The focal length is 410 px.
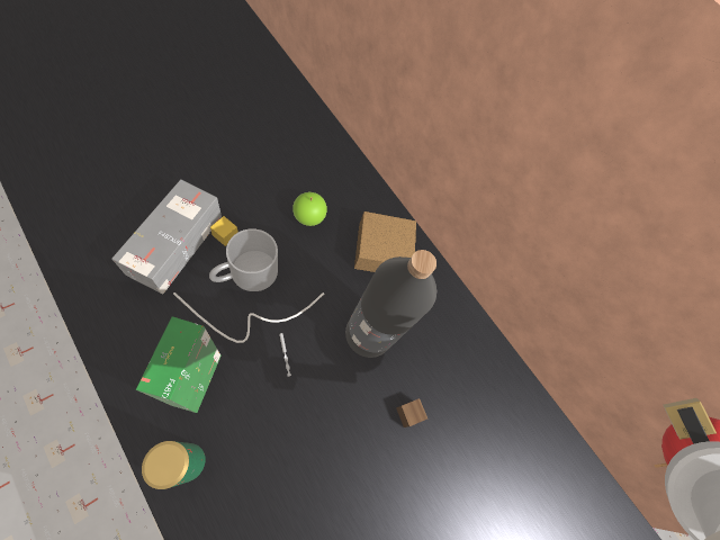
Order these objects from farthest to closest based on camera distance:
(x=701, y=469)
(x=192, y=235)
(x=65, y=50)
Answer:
(x=65, y=50)
(x=192, y=235)
(x=701, y=469)

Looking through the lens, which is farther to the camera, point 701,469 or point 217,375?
point 217,375

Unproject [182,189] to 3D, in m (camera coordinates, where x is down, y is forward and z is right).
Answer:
(-0.142, 0.717, -0.312)

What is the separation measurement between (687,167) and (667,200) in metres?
0.055

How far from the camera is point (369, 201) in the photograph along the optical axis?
2.826ft

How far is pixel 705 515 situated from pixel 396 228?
0.603 metres

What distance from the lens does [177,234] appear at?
68.1 centimetres

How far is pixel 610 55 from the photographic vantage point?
1.801ft

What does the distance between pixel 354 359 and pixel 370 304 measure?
0.207 m

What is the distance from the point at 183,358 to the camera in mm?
501

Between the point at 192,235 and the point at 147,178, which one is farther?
the point at 147,178

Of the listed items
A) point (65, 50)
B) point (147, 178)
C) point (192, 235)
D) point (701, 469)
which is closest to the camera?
point (701, 469)

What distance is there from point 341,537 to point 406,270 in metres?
0.426

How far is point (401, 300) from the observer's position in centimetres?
50.0

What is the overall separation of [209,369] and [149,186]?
0.391 m

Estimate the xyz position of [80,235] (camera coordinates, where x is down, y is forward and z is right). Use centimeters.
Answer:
(-6.1, 72.0, -49.5)

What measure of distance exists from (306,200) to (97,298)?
0.392 meters

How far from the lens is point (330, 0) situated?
3.270 feet

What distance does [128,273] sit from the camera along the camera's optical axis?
0.685 meters

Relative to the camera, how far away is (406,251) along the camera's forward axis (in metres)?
0.767

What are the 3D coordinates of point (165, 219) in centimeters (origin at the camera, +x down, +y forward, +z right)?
(-8.5, 68.8, -32.8)

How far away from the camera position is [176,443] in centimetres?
50.3
